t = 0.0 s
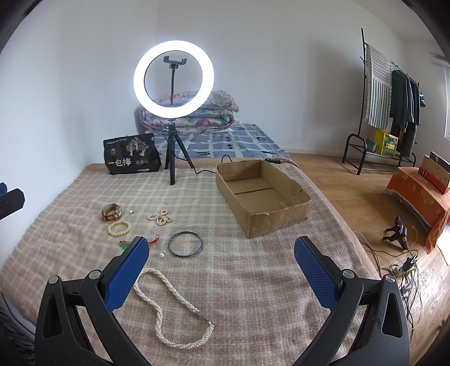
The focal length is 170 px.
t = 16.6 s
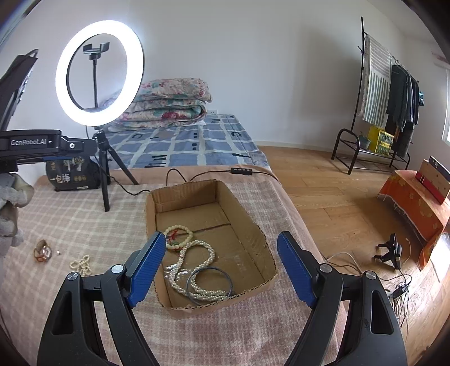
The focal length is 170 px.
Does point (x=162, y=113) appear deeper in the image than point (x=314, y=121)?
No.

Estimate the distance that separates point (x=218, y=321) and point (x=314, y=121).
190.0 cm.

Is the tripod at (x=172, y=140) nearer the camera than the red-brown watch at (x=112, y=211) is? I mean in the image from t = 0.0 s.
No.

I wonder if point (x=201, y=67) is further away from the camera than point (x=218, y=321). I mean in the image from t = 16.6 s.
Yes.

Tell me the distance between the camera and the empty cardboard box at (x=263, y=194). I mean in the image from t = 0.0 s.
48.6 cm.

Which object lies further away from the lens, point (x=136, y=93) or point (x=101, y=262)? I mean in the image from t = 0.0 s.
Point (x=136, y=93).

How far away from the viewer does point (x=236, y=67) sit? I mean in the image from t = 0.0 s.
139.6 cm.

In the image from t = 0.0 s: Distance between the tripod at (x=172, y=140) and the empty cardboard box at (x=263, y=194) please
33.8 cm.

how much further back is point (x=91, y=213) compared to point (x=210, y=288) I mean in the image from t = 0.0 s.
14.6 cm.

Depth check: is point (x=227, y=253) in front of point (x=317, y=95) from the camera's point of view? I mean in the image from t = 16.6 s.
Yes.

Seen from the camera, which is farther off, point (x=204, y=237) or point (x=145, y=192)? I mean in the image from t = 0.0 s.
Point (x=145, y=192).

